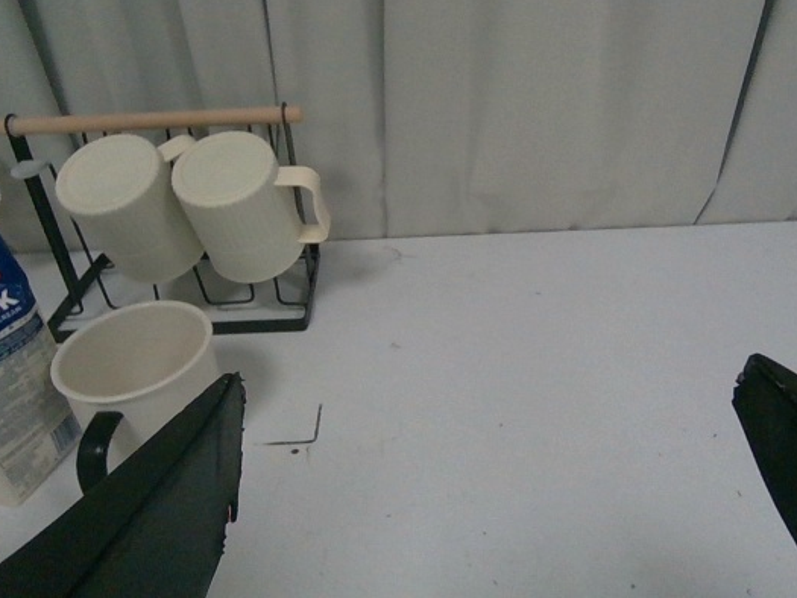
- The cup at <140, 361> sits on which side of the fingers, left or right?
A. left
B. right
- A
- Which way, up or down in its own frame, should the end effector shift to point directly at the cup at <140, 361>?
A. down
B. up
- A
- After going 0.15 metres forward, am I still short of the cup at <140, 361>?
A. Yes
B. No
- A
